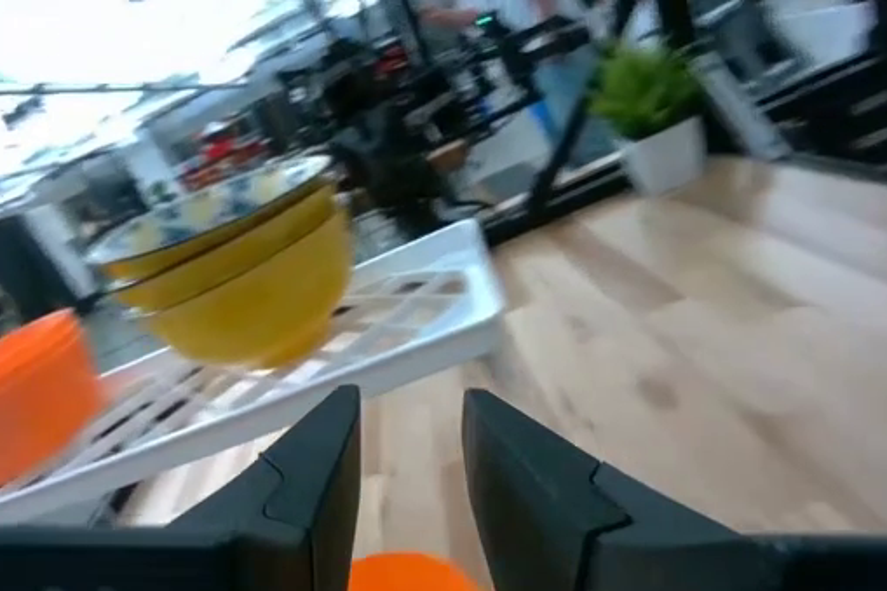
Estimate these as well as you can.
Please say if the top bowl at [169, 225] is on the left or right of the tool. Confirmed: left.
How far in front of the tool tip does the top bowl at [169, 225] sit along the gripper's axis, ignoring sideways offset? Around 20.3 cm forward.
